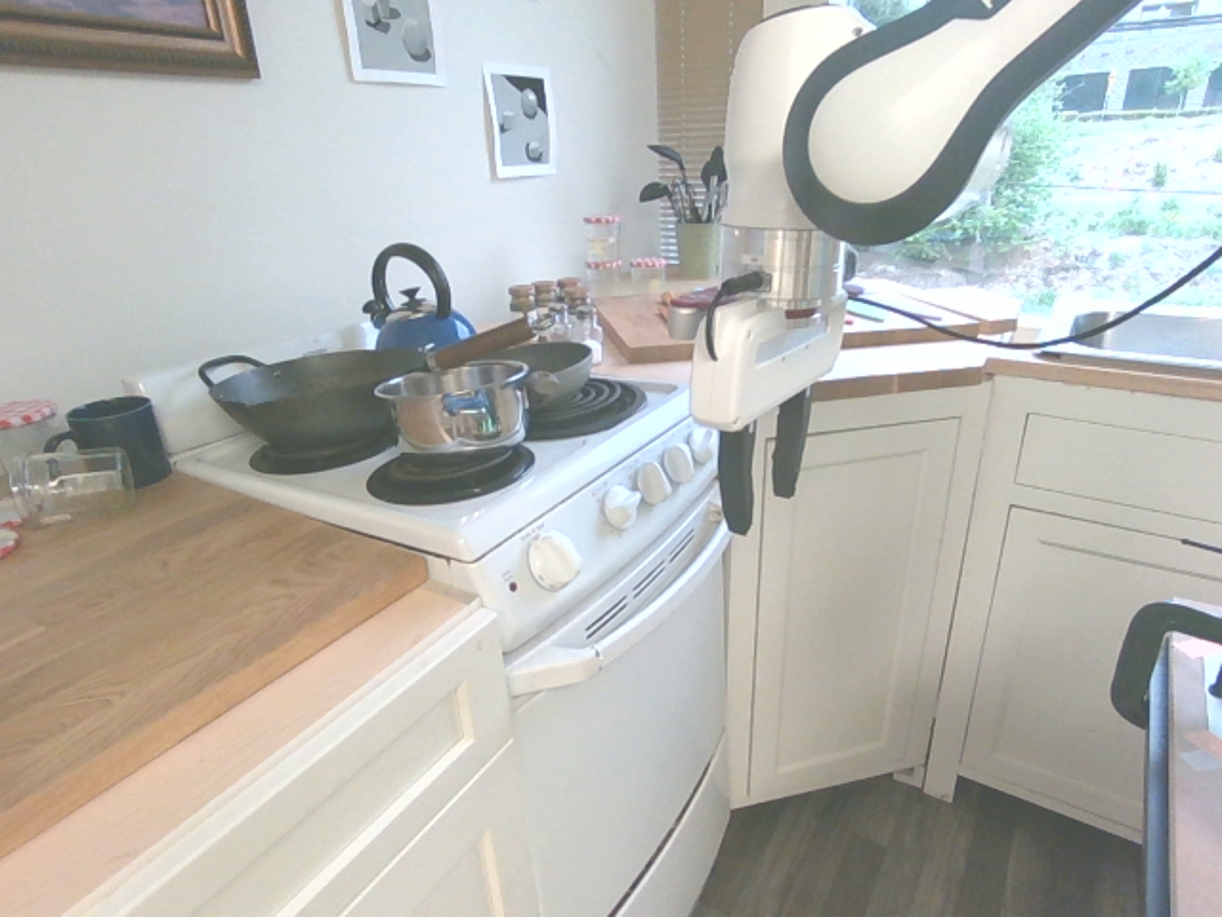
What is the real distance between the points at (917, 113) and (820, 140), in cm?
4.7
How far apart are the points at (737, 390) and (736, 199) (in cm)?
13.4
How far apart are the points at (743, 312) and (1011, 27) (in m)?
0.199
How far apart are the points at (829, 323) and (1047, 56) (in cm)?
27.8
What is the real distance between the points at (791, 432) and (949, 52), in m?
0.320
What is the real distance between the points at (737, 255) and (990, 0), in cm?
20.6
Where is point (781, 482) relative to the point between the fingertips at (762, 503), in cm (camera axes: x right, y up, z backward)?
2.2, 1.6, -2.9
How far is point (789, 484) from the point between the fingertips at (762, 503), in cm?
4.0
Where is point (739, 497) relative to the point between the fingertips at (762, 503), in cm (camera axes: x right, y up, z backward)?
-2.7, 0.7, 5.1
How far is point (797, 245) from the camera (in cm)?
49.5
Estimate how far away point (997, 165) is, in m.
0.441
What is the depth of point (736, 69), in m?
0.487
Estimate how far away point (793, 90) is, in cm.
46.3
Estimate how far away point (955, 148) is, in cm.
35.9
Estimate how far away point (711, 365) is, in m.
0.487
